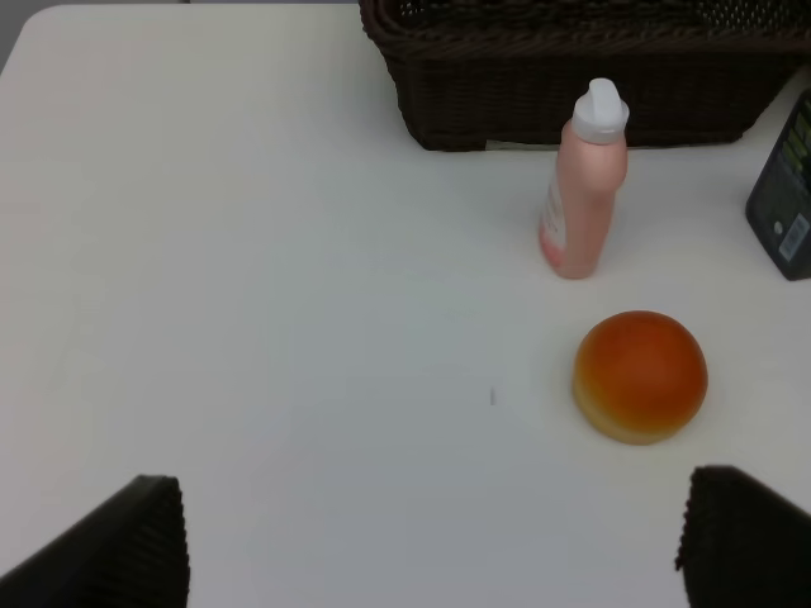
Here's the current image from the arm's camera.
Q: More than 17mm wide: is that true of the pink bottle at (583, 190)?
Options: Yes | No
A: Yes
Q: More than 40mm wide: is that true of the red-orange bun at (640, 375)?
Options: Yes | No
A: Yes
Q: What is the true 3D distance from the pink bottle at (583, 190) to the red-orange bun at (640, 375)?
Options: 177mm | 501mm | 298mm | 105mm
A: 105mm
